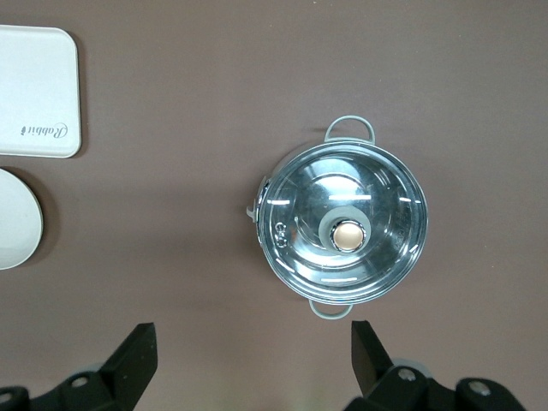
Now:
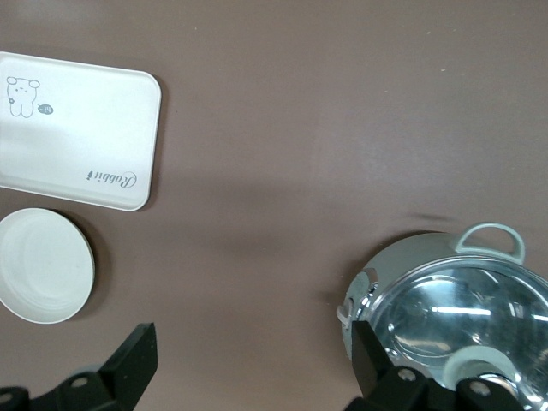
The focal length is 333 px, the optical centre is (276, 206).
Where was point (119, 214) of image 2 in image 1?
[56, 162]
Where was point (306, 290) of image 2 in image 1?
[229, 206]
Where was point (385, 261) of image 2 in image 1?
[281, 164]
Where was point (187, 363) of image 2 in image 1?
[139, 286]
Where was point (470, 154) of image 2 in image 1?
[346, 72]
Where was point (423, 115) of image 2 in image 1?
[303, 42]
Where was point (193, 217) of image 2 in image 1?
[123, 157]
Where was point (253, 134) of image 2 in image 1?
[164, 75]
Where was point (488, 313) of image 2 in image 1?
[369, 198]
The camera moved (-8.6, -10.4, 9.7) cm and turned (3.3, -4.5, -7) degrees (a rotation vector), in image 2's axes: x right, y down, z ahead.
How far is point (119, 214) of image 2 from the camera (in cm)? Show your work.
Match in image 1: (56, 162)
Lens distortion: small
With the camera's turn undone = (56, 162) rotated by (-3.3, 4.5, 7) degrees = (99, 159)
Shift in y = 159 - 214 = -55 px
Pixels from centre = 159 - 206 = -47 px
Depth = (focal length * move down - pixels from centre * move ahead) / shift = (333 * (-10.4) - (-47) * 9.7) / (-55) = (-3463.2 - (-455.9)) / (-55) = -3007.3 / (-55) = 54.7 cm
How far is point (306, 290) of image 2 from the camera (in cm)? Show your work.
Match in image 1: (229, 206)
Lens distortion: small
With the camera's turn undone = (229, 206) rotated by (-3.3, 4.5, 7) degrees = (255, 221)
Shift in y = 221 - 290 = -69 px
Pixels from centre = 221 - 206 = 15 px
Depth = (focal length * move down - pixels from centre * move ahead) / shift = (333 * (-10.4) - 15 * 9.7) / (-69) = (-3463.2 - 145.5) / (-69) = -3608.7 / (-69) = 52.3 cm
